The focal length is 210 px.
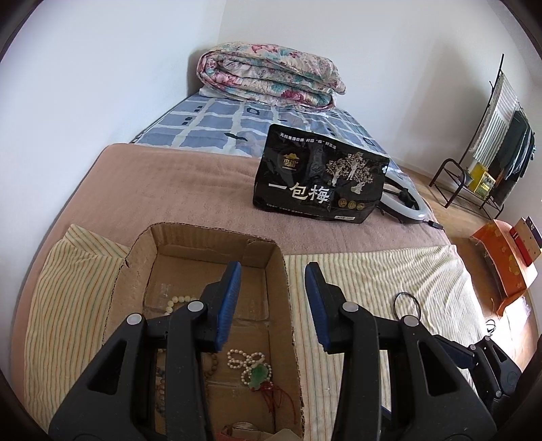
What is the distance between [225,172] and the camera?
42.8 centimetres

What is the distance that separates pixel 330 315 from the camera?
0.071 metres

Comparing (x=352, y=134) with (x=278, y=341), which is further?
(x=352, y=134)

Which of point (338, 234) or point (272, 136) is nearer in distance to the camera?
point (272, 136)

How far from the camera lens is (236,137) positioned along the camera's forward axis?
0.578 m

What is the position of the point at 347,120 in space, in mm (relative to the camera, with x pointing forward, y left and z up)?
(1135, -460, 575)

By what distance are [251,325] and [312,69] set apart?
39.80 inches

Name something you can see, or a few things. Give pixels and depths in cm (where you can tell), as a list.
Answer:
- orange box (504, 261)
- folded floral quilt (271, 71): 82.8 cm
- black snack bag (322, 176): 34.8 cm
- thin dark ring (406, 293)
- green pendant (258, 375): 17.3 cm
- clothes rack (491, 152)

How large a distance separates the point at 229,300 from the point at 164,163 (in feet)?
1.338

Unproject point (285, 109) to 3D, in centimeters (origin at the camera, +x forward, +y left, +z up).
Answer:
(95.3, -6.5, 52.4)

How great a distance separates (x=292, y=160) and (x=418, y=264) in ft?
1.134

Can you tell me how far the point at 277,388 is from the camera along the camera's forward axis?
16.1 cm

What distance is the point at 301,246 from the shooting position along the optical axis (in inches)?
13.14

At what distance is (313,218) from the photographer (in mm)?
391

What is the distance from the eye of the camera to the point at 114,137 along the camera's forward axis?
40.5cm

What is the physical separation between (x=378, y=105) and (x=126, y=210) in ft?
5.748

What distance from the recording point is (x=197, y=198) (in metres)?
0.359
